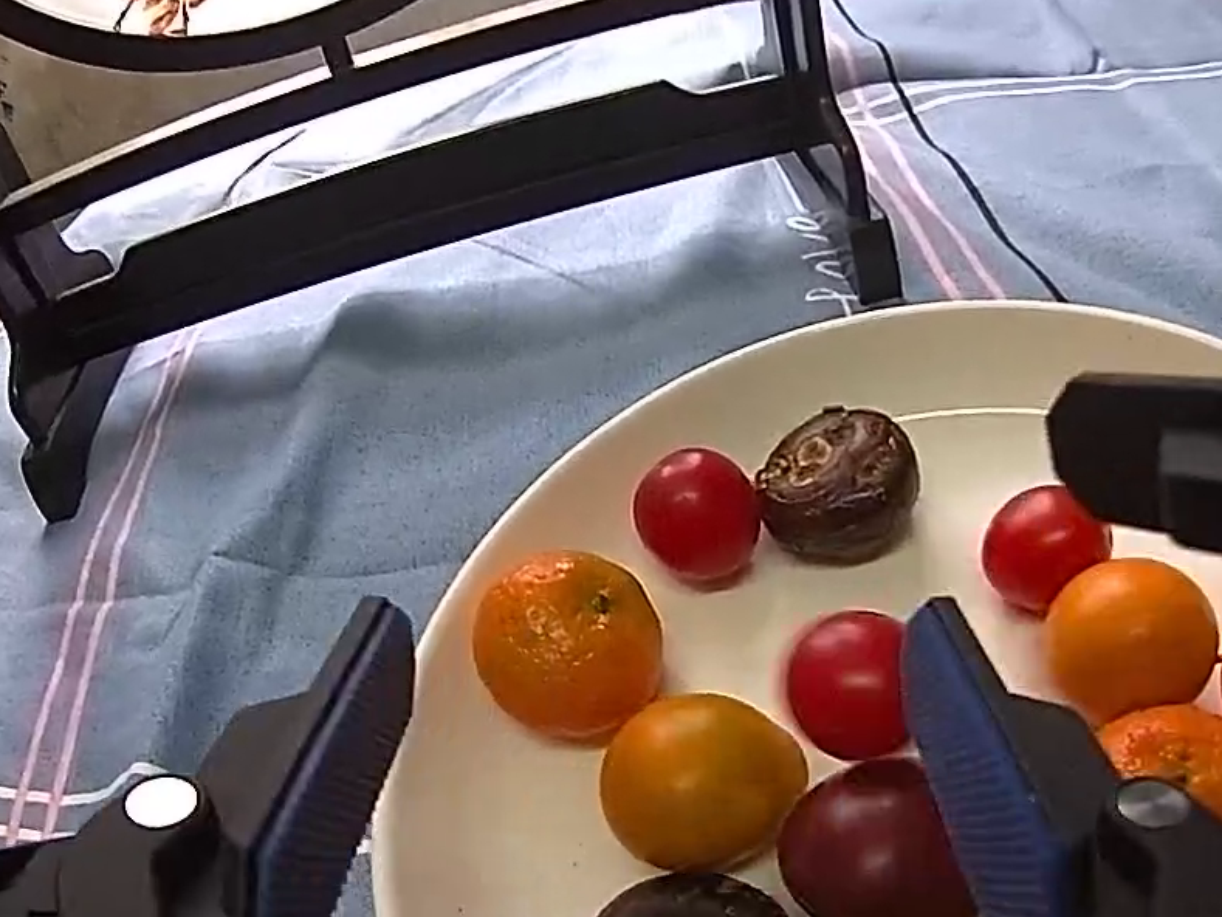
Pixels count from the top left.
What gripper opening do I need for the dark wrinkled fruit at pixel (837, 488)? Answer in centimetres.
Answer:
Around 4.1 centimeters, I'd say.
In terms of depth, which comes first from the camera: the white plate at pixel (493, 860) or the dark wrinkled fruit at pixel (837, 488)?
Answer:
It's the white plate.
